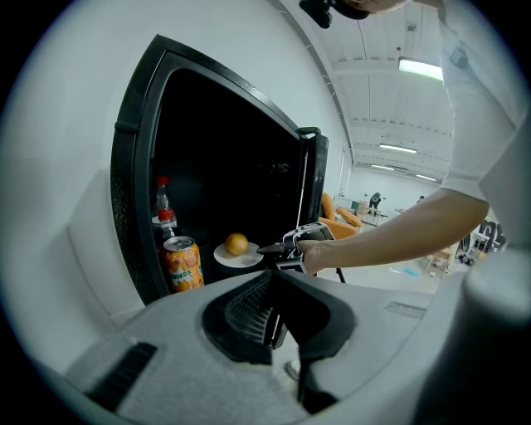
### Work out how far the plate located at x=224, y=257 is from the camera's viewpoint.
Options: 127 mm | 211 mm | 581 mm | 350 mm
350 mm

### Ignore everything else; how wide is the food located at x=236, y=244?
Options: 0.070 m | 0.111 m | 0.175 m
0.070 m

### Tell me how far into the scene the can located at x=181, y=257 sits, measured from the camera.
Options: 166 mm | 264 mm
166 mm

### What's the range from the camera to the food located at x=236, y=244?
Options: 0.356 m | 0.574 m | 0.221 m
0.356 m

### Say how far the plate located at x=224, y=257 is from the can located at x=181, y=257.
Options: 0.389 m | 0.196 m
0.196 m

